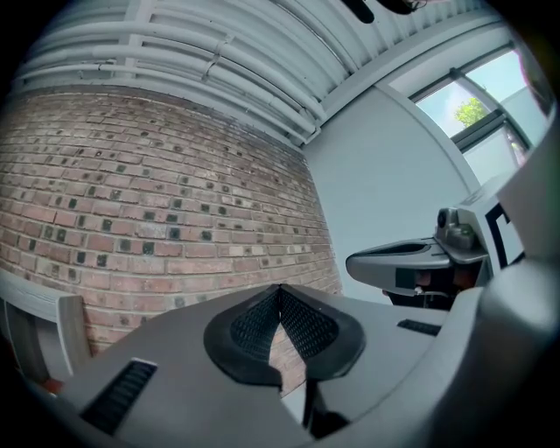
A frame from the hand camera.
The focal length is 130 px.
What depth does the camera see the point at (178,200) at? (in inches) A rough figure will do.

17 in

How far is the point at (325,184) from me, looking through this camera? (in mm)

1157 mm

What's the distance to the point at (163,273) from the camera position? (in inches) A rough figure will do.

13 in

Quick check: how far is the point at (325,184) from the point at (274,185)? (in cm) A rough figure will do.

57 cm

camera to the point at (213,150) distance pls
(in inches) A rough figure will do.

24 in

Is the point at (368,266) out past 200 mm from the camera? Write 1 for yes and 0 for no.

0

